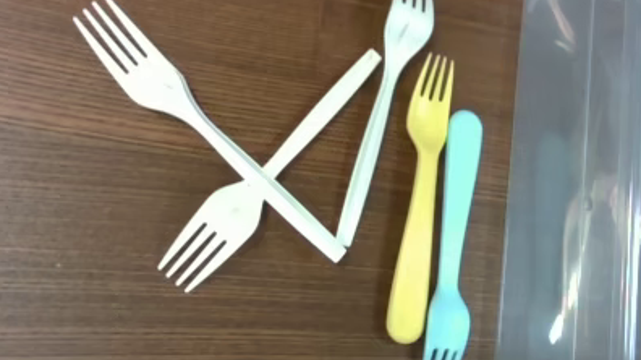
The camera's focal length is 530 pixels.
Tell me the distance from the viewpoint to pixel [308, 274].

approximately 270 mm

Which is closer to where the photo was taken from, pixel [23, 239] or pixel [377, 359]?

pixel [23, 239]

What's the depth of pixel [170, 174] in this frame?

approximately 260 mm

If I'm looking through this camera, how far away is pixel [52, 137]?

approximately 248 mm

